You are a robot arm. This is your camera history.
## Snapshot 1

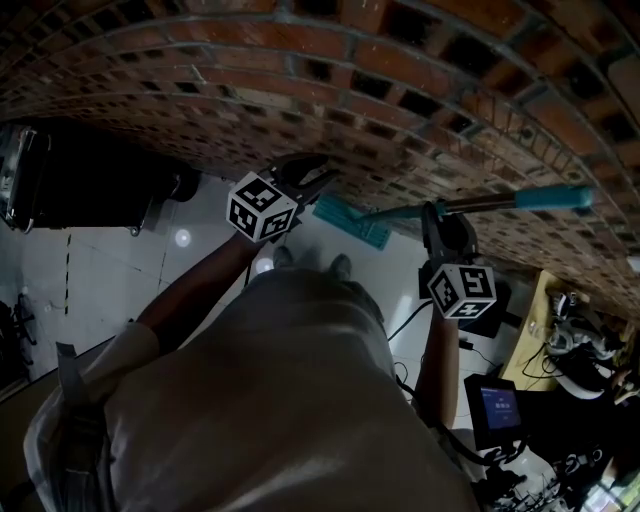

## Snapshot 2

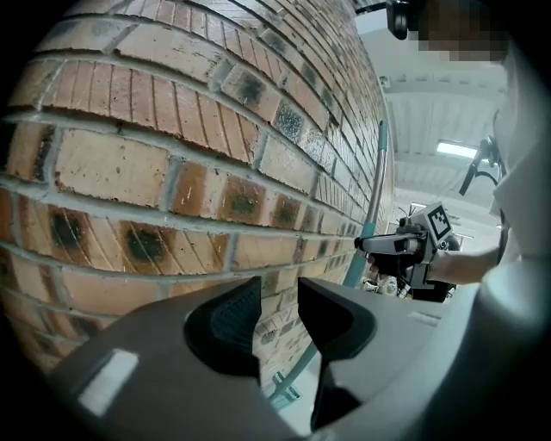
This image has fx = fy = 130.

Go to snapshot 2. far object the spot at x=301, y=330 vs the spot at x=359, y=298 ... The spot at x=301, y=330.
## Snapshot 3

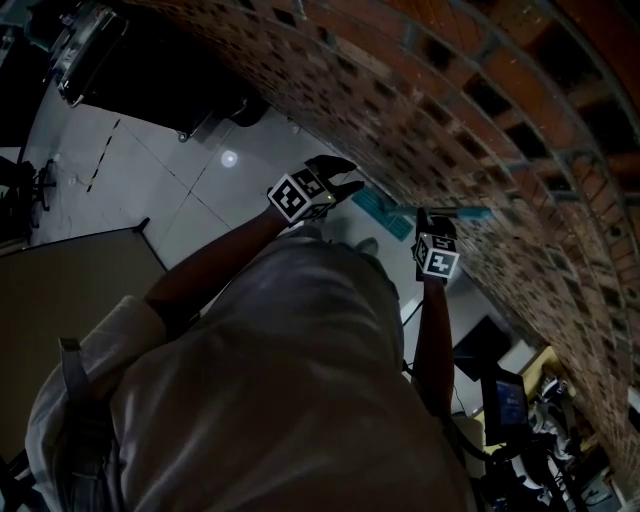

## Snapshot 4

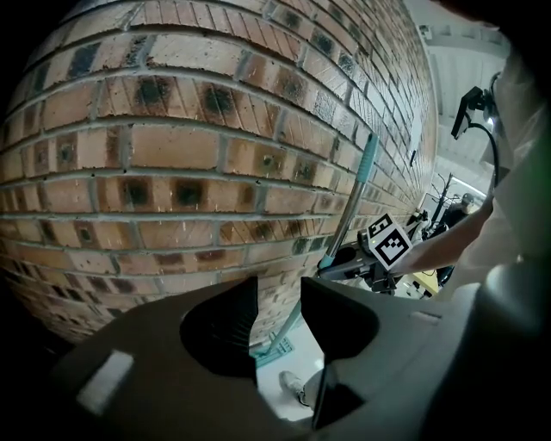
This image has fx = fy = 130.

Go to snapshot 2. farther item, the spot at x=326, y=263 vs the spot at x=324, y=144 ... The spot at x=326, y=263.
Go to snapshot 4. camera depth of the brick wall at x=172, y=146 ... 115 millimeters.
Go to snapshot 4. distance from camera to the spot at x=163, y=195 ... 133 millimeters.
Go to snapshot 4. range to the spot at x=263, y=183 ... 195 millimeters.
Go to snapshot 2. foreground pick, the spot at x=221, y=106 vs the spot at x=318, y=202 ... The spot at x=221, y=106.
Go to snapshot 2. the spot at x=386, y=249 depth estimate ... 179 millimeters.
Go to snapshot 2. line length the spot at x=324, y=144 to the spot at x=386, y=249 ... 220 millimeters.
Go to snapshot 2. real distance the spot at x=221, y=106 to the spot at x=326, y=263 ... 397 millimeters.
